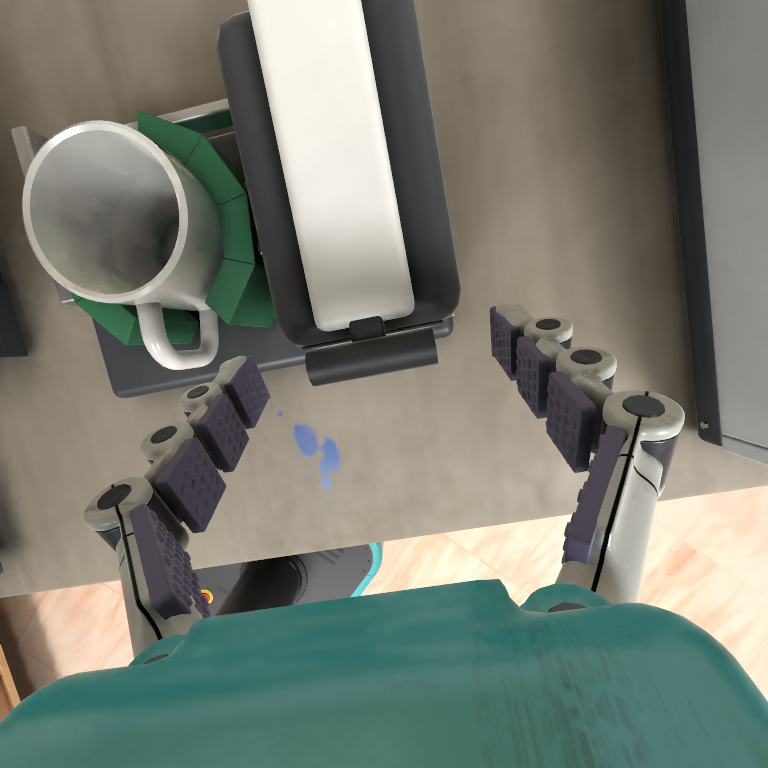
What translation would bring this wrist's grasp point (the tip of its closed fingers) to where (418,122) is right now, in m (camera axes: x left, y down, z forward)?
(-0.020, -0.107, 0.010)

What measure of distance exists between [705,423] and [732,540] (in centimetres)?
138.1

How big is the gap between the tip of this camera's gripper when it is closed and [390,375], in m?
0.14

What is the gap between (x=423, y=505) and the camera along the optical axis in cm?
30.6

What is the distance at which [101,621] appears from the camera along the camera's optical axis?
1362mm

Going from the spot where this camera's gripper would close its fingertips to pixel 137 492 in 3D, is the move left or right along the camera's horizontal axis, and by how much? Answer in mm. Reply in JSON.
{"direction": "left", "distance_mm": 57}

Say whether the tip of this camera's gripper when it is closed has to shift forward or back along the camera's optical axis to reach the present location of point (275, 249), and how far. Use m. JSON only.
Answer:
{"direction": "forward", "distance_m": 0.020}

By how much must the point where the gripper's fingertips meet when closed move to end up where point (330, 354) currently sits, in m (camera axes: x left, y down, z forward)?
(0.018, -0.003, 0.002)

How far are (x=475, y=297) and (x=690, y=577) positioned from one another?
1.51 meters

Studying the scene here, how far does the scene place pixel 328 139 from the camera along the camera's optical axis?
0.478 ft

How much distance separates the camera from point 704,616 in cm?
122.1

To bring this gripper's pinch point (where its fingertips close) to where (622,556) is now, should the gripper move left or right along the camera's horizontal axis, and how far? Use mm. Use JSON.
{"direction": "right", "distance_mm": 44}

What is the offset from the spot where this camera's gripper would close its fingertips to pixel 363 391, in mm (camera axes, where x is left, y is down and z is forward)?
(12, 15, 147)

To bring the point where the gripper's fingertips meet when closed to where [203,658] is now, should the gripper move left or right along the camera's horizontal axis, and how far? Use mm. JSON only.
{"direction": "left", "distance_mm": 17}

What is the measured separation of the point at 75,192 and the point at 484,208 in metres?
0.25

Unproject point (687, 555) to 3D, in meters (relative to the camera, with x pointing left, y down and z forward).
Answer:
(-1.012, 0.572, 1.198)

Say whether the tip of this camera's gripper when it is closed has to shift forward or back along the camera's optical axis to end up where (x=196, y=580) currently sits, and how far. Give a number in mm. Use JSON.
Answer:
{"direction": "back", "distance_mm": 62}

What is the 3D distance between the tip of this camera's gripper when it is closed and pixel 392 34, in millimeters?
141

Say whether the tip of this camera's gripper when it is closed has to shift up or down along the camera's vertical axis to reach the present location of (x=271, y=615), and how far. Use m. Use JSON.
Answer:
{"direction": "down", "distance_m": 0.040}

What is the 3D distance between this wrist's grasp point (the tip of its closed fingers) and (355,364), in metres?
0.008
